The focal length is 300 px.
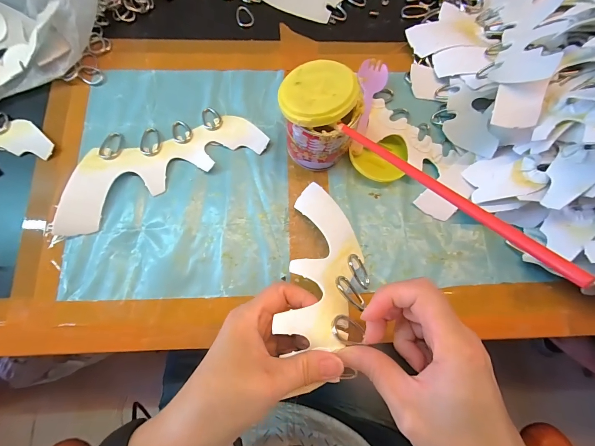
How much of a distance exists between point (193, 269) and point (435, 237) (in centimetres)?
23.8

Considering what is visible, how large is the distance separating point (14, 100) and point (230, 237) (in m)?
0.274

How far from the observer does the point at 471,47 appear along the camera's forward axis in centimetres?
32.0

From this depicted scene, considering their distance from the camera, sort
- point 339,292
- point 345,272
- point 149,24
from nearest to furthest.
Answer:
point 339,292 < point 345,272 < point 149,24

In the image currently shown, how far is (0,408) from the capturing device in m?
0.860

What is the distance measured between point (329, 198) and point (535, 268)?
0.209 meters

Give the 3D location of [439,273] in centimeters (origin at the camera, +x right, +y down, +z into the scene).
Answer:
(13.8, 4.9, 29.2)

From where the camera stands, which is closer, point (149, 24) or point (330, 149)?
point (330, 149)

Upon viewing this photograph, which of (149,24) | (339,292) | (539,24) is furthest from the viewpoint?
(149,24)

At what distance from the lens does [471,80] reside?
1.030ft

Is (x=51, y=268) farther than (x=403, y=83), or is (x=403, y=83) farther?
(x=403, y=83)

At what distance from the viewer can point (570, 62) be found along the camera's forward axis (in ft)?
0.862

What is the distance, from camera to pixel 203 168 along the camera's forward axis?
0.306 meters

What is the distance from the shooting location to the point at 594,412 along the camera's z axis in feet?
3.069

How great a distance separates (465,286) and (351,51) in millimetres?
284

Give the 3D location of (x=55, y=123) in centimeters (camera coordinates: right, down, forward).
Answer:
(-25.5, -10.5, 31.8)

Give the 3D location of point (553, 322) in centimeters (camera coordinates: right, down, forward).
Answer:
(23.8, 9.2, 28.1)

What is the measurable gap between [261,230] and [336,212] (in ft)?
0.247

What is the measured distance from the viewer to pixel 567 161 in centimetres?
25.5

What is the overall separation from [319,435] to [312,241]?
0.233 meters

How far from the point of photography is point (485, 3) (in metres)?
0.351

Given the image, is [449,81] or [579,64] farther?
[449,81]

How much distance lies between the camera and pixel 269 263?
0.288m
